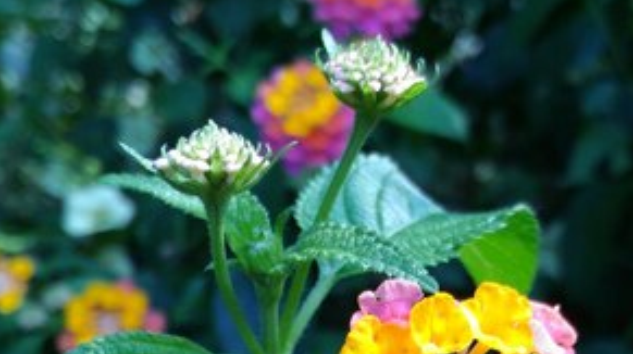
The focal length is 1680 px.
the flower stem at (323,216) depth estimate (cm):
16.8
